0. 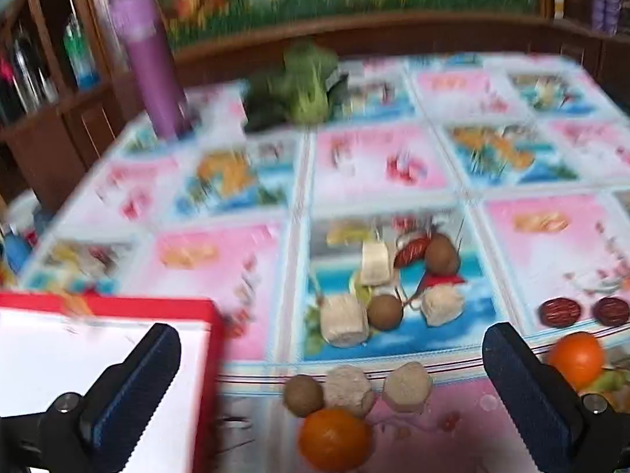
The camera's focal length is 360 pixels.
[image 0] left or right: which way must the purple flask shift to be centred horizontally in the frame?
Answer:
Right
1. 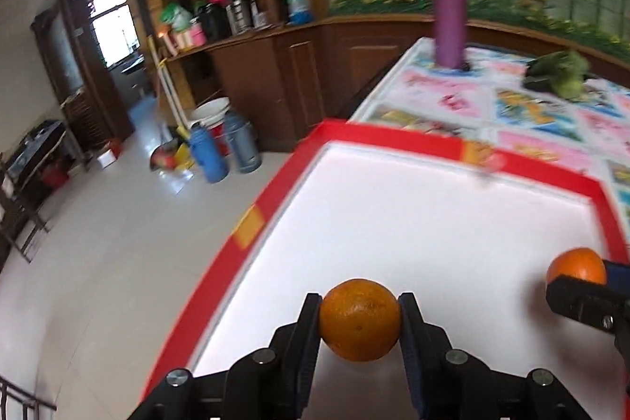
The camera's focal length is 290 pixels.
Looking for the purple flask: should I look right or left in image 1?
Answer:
Right
